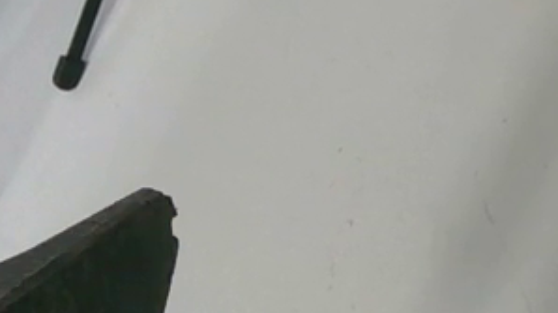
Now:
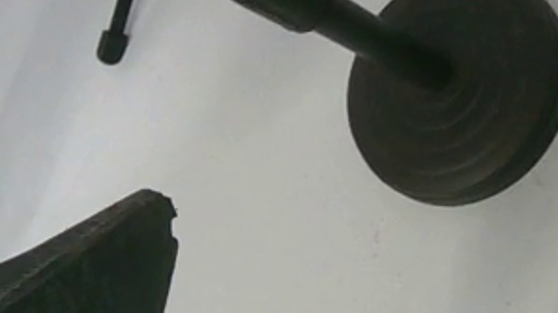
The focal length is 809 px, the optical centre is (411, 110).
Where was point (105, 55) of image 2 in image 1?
[61, 80]
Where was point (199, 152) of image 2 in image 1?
[154, 181]
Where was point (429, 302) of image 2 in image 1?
out of view
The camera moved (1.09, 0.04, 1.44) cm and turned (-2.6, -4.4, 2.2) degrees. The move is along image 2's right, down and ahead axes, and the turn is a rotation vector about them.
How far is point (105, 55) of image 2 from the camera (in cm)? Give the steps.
Same point in image 1: (61, 80)
Lens distortion: small
With the camera's turn undone = (61, 80) rotated by (2.6, 4.4, -2.2) degrees = (130, 57)
Parallax in x = 130 - 105 = 25 px
Pixels from centre = 130 - 411 = -281 px
Depth = (focal length × move right - pixels from centre × move ahead) / parallax = (809 × 1.09 - (-281) × 1.44) / 25 = (881.81 - (-404.64)) / 25 = 1286.45 / 25 = 51.5 cm
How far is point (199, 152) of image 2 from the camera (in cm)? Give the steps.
Same point in image 1: (154, 181)
Lens distortion: small
With the camera's turn undone = (154, 181) rotated by (2.6, 4.4, -2.2) degrees = (224, 151)
Parallax in x = 224 - 199 = 25 px
Pixels from centre = 224 - 411 = -187 px
Depth = (focal length × move right - pixels from centre × move ahead) / parallax = (809 × 1.09 - (-187) × 1.44) / 25 = (881.81 - (-269.28)) / 25 = 1151.09 / 25 = 46.0 cm
